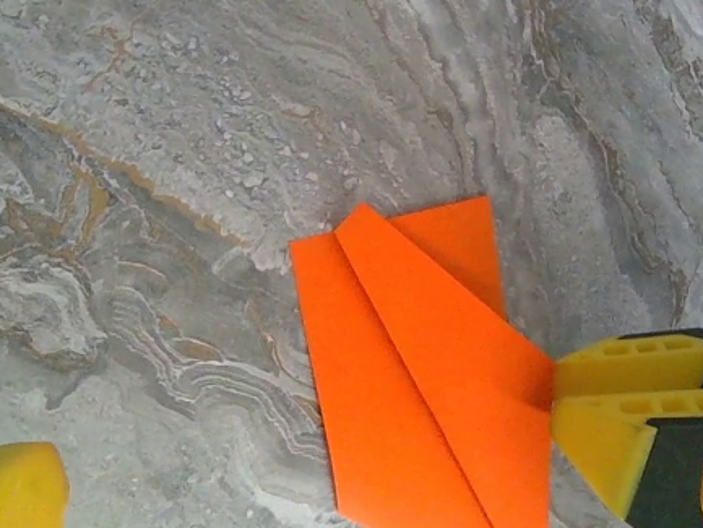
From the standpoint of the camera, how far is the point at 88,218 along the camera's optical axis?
17.7 centimetres

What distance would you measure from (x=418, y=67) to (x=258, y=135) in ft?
0.251

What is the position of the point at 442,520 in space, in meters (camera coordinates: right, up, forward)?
(0.036, -0.102, 0.256)

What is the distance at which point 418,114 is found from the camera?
0.807 ft

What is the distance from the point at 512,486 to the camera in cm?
27.0

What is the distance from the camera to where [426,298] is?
0.802 feet

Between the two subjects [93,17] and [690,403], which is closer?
[93,17]

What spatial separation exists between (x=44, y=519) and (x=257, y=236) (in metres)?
0.125

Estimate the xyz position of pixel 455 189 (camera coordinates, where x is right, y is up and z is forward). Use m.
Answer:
(0.043, 0.031, 0.259)

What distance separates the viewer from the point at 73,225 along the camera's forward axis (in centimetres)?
17.5

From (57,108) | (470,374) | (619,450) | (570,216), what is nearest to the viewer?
(57,108)

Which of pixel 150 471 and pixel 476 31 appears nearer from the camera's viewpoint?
pixel 150 471

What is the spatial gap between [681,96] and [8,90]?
35.1 cm

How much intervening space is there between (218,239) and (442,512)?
143mm

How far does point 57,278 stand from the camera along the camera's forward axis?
17.4 centimetres

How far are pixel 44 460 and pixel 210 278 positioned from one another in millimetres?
110

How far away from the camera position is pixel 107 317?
181mm

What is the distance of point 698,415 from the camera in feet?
0.660

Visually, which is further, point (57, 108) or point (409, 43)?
point (409, 43)

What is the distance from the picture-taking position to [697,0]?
374 mm

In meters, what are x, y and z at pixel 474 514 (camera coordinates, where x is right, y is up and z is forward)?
(0.051, -0.103, 0.264)

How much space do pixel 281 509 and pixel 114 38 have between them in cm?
15.7

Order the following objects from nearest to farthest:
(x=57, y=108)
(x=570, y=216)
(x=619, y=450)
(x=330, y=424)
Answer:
(x=57, y=108)
(x=619, y=450)
(x=330, y=424)
(x=570, y=216)
